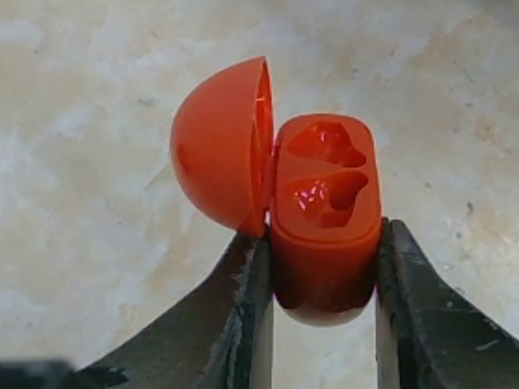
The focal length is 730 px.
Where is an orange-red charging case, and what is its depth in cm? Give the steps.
Location: (309, 177)
Edge pixels: (206, 81), (375, 274)
Span in the image = √((375 − 206)² + (274 − 81)²) = 257 px
Physical span ≈ 4.7 cm
Distance from the camera = focal length × physical span ÷ span in the image = 730 × 4.7 ÷ 257 = 13.4 cm
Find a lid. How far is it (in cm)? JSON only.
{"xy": [224, 127], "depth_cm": 12.4}
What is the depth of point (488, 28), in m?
0.38
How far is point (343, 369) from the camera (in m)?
0.33
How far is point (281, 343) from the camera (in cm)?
32.7
